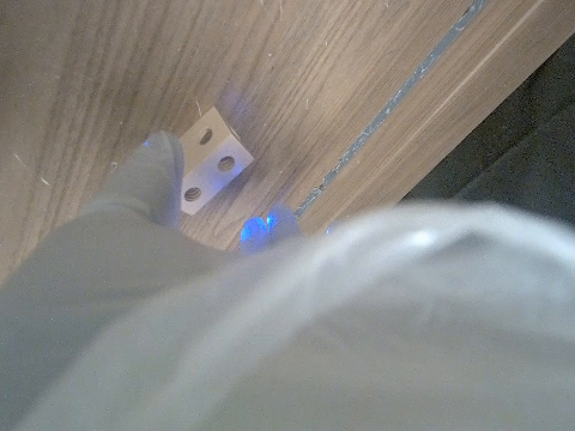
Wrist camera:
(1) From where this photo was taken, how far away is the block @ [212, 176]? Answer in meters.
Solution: 0.177 meters.
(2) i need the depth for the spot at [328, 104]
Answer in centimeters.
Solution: Estimated at 23.3 centimeters.
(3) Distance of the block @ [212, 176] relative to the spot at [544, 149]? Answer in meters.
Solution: Looks like 0.513 meters.
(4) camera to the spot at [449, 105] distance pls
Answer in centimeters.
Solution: Depth: 35.3 centimeters.
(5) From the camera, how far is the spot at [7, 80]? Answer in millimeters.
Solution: I'd say 117 millimeters.
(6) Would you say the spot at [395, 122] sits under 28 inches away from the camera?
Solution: yes
